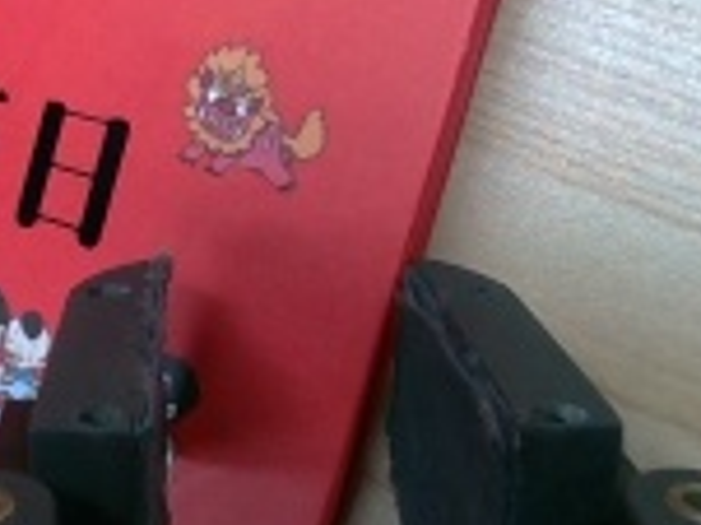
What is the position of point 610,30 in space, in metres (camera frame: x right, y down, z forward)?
(0.027, -0.024, 0.112)

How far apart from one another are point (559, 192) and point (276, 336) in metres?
0.035

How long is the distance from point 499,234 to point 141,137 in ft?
0.131

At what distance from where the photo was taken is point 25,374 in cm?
11.1

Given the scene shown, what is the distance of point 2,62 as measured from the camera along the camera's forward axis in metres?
0.111

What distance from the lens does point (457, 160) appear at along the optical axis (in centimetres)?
10.5

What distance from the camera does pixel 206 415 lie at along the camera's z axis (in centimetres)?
10.2

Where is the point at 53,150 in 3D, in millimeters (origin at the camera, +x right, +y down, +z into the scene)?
(-33, -12, 109)

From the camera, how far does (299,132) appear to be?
100mm

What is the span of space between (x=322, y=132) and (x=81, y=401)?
41mm

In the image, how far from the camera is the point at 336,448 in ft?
0.325

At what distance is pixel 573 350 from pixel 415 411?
0.029m

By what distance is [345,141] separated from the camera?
0.099m

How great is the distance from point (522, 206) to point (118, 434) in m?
0.061

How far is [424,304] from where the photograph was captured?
0.089 meters

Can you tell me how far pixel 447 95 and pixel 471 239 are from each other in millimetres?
15

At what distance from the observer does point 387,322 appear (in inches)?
3.87

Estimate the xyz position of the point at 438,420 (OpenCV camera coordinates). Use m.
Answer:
(0.007, 0.013, 0.083)
